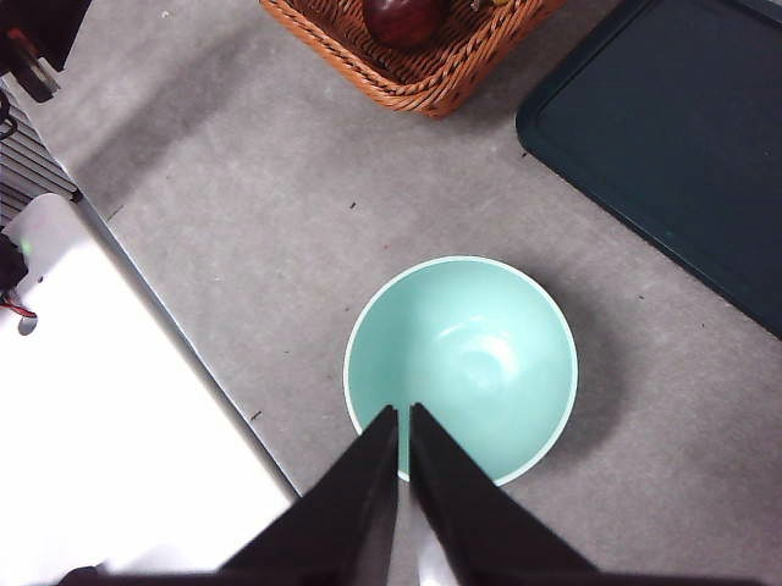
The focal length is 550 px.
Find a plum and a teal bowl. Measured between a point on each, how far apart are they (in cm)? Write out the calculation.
Plum: at (403, 18), depth ~ 36.7 cm
Teal bowl: at (460, 365), depth ~ 33.5 cm
Difference across the image ~ 22.9 cm
Depth difference = 36.7 - 33.5 = 3.2 cm
Distance = sqrt(difference across the image**2 + depth difference**2) = sqrt(22.9**2 + 3.2**2) = 23.1 cm
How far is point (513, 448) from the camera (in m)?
0.297
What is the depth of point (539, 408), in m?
0.304
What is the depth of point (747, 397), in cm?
28.5
